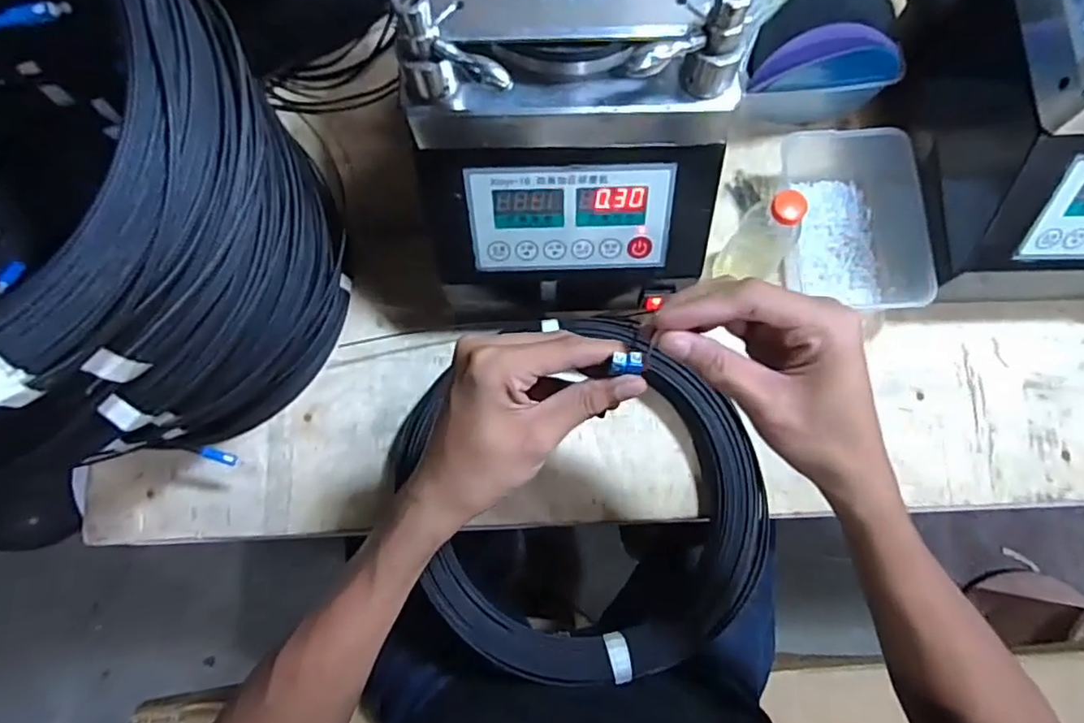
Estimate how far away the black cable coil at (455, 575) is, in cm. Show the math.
Endpoints: (390, 485), (764, 485)
Real size ≈ 33.8 cm
Size in the image = 764 - 390 = 374 px
Focal length ≈ 600 px
Depth = focal length × real size / size in the image = 600 × 33.8 / 374 = 54.2 cm
